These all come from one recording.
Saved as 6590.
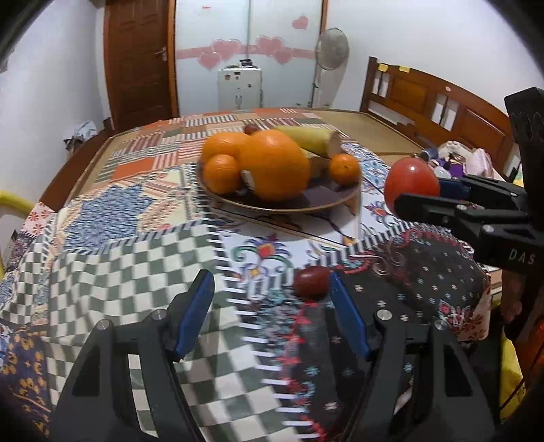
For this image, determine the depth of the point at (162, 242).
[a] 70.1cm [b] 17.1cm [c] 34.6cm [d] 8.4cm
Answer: b
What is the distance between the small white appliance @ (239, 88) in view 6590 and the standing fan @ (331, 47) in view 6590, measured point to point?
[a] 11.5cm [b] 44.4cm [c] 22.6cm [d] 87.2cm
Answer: d
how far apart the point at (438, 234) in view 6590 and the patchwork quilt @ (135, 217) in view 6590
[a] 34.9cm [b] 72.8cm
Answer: a
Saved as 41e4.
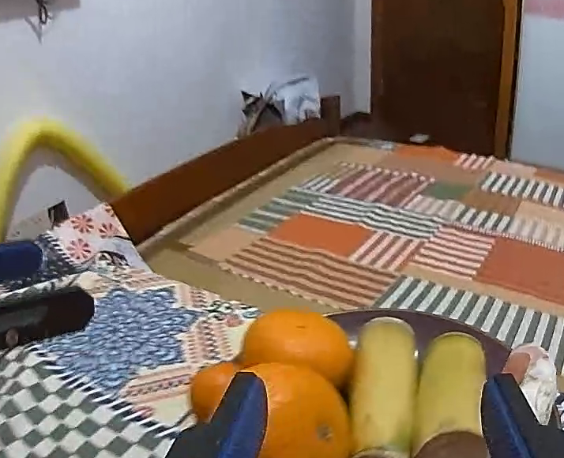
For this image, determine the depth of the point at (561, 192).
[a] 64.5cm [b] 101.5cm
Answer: b
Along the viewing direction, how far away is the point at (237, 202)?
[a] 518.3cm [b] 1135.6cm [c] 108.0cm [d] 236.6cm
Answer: c
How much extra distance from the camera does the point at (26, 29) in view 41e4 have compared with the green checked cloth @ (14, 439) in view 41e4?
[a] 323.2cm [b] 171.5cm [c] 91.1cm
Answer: c
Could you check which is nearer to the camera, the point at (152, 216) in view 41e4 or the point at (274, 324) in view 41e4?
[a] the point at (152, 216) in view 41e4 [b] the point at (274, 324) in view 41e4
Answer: b
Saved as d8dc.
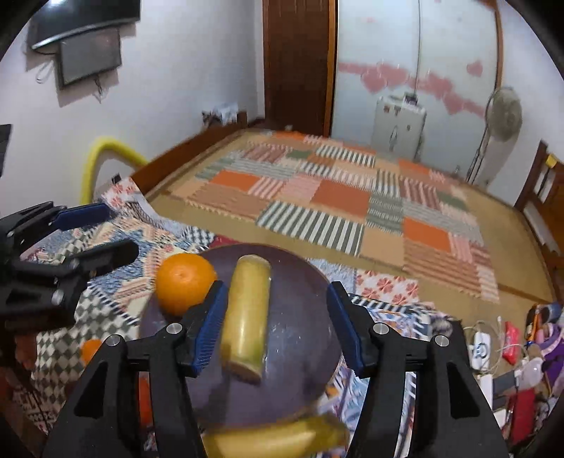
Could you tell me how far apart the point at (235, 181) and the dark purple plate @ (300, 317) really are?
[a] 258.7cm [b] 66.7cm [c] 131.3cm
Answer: b
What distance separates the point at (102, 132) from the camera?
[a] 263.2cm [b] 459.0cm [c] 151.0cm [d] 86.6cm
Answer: d
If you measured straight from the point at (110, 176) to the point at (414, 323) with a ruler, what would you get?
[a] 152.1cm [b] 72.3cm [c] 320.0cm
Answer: a
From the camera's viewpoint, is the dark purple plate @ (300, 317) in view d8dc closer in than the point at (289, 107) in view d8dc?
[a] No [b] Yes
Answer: b
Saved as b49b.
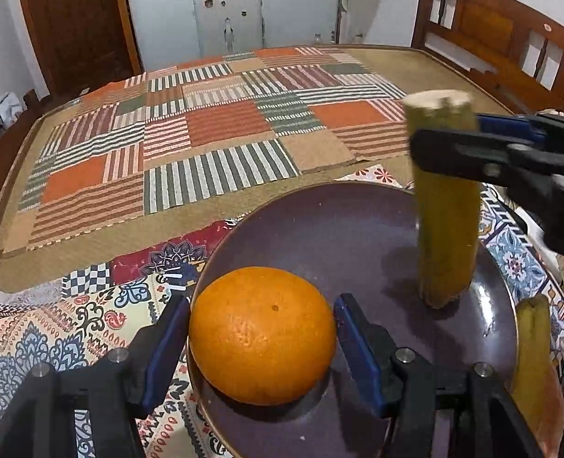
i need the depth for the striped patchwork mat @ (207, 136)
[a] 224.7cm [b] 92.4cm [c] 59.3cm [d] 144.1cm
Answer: c
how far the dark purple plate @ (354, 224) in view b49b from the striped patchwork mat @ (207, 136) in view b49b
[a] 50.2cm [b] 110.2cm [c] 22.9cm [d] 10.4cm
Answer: a
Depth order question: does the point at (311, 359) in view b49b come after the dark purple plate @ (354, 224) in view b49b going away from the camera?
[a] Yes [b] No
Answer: b
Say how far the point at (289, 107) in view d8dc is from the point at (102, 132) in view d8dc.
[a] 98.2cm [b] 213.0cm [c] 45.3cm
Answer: b
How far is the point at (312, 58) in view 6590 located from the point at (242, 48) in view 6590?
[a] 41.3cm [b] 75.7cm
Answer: b
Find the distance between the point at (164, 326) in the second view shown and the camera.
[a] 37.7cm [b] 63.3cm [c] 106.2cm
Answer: a
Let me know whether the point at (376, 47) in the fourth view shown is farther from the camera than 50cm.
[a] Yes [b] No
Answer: a
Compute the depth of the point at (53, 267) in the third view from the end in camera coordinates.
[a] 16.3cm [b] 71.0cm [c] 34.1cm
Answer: b
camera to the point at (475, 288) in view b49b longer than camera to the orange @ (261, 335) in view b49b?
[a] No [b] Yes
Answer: b
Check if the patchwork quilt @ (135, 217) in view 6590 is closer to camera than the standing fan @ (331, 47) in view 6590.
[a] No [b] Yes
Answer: b
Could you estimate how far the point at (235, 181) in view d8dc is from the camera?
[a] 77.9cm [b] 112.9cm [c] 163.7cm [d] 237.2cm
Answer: a
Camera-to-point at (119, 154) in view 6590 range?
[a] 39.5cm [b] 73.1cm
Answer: b
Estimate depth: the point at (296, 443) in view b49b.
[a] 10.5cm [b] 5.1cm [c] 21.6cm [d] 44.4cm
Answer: a
